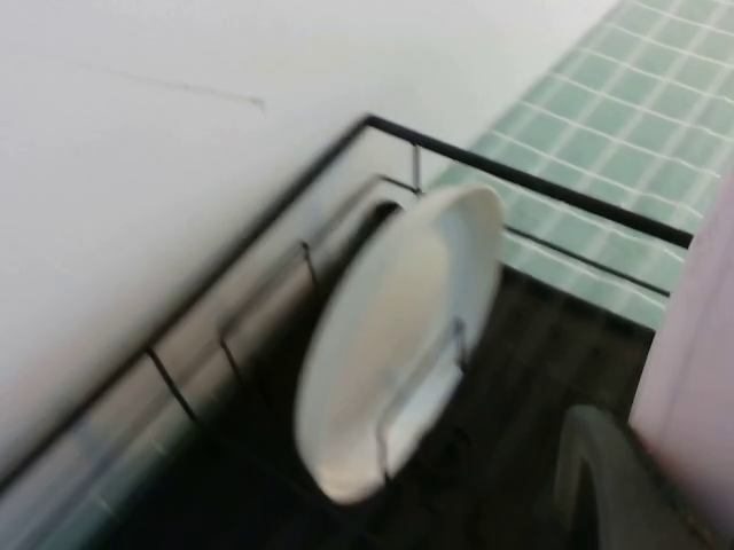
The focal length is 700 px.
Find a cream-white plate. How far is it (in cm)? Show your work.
Location: (427, 274)
Edges: (324, 492), (466, 186)
Apparent size = sqrt((466 - 324)**2 + (492 - 186)**2) = 337 px
True size ~ 18.0 cm
Depth = focal length * true size / apparent size = 700 * 18.0 / 337 = 37.4 cm
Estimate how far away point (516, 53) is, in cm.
64.6
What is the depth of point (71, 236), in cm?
34.1
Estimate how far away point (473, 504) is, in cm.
43.8
